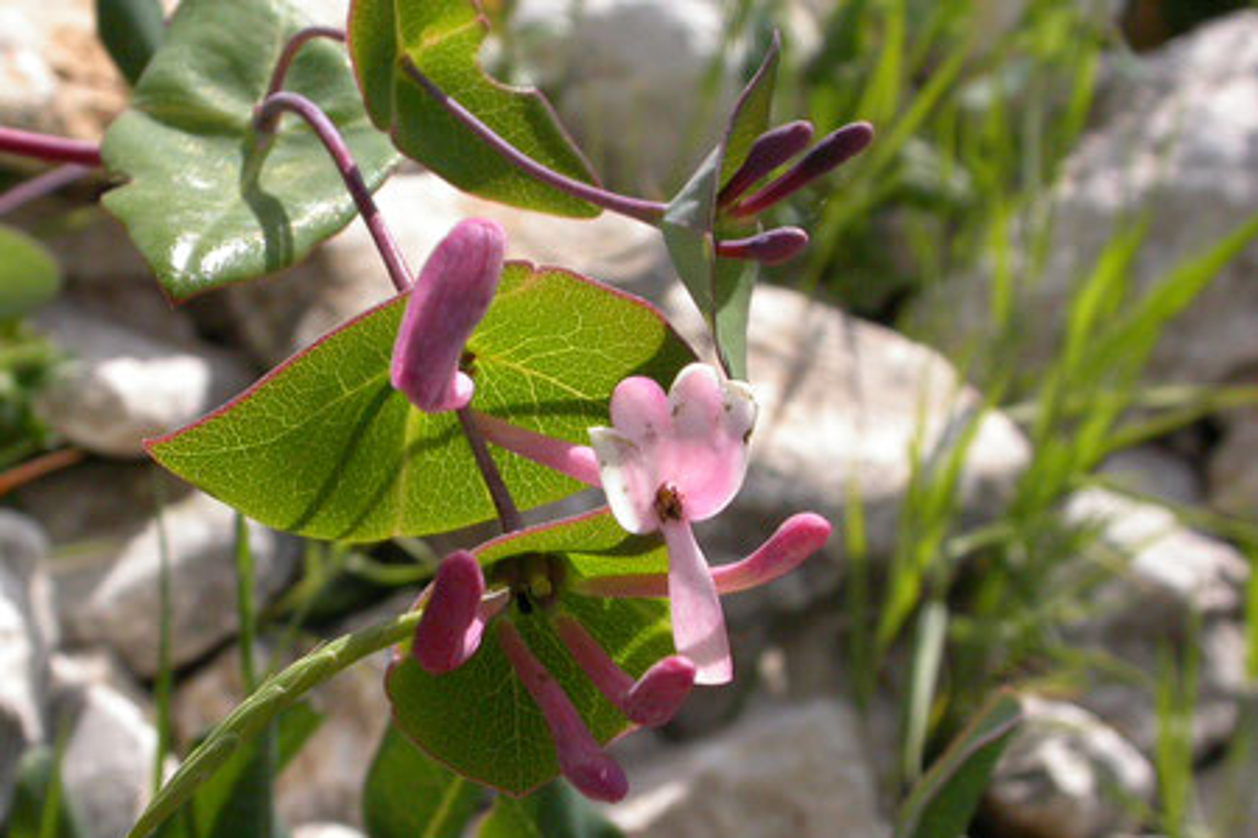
[request] In this picture, how far from the camera is the bright green foliage at x=412, y=453 (centimeters)?
[reply] 27.5 centimeters
[request] Is the flower stem at x=535, y=166 more remote from the camera than the pink flower bud at x=448, y=317?
[reply] Yes
[request] is the camera less than 40 centimeters away from the pink honeysuckle flower at x=680, y=487
[reply] Yes
[request] Guess how far the spot at x=459, y=627 is from the lens. Report lengths in centimeters.
[reply] 23.1 centimeters
[request] Looking at this photo, would you say the spot at x=255, y=822 is nearer to the camera than the spot at x=540, y=761?
[reply] No
[request] Straight-line distance, the spot at x=540, y=761 to the flower stem at x=535, y=166 (centimeters)?
[reply] 6.9 centimeters
[request] how far between the bright green foliage at x=412, y=453 and the spot at x=255, y=822
Report lengths in centimeters.
[reply] 13.0 centimeters
